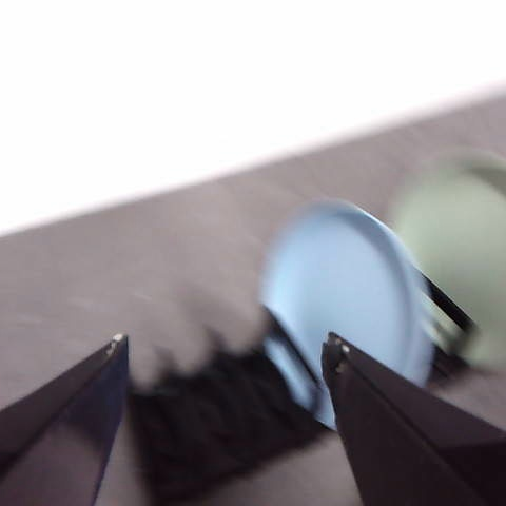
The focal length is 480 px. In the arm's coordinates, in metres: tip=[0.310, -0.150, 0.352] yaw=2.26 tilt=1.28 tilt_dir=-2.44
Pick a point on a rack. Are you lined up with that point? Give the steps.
Rack: at (210, 422)
Going straight down, the gripper lands: below the image
Gap right in the image ≈ -0.037 m
Gap up in the image ≈ 0.187 m
Image right, in the arm's axes = (cos(yaw), sin(yaw)) = (cos(2.26), sin(2.26)) = (-0.636, 0.772)
Image up, in the arm's axes = (-sin(yaw), cos(yaw)) = (-0.772, -0.636)
Move = gap right × image right + gap up × image up = -0.037 × (-0.636, 0.772) + 0.187 × (-0.772, -0.636) = (-0.121, -0.147) m
New position = tip + move = (0.310, -0.150) + (-0.121, -0.147) = (0.189, -0.297) m
Distance to move = √((-0.121)² + (-0.147)²) = 0.190 m
Lined up (within 0.02 m)? 0.190 ≥ 0.02, so no
